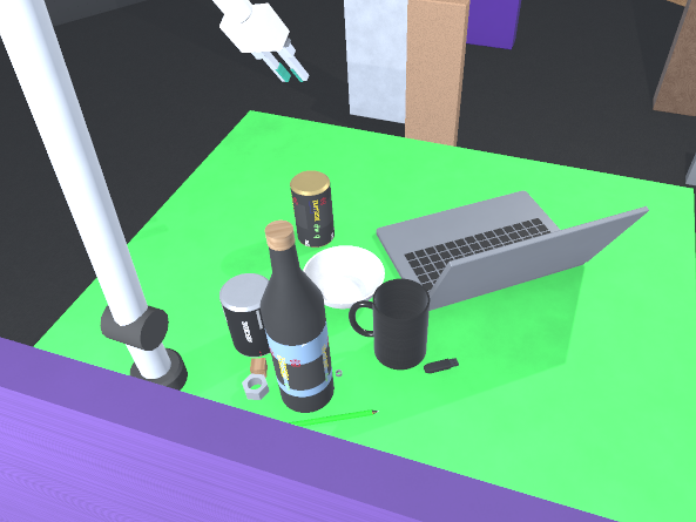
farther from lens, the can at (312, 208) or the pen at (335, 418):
the can
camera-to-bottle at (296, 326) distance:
27.5 inches
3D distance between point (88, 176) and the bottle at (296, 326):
10.5 inches
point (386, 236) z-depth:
41.9 inches
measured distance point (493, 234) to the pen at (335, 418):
17.7 inches
